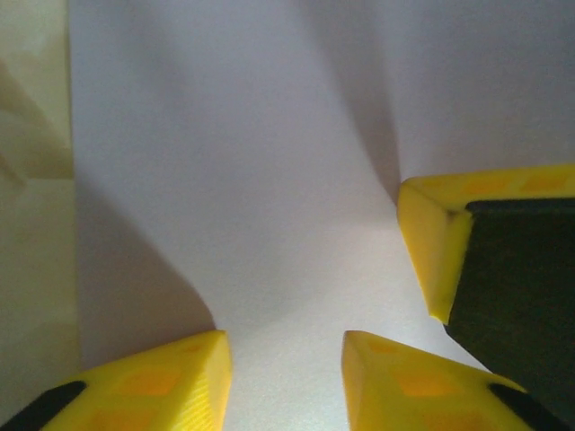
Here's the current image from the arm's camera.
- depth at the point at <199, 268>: 8.5 cm
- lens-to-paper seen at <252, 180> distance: 8.9 cm
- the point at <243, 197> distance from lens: 8.8 cm
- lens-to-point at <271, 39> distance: 8.4 cm
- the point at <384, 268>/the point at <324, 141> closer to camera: the point at <324, 141>
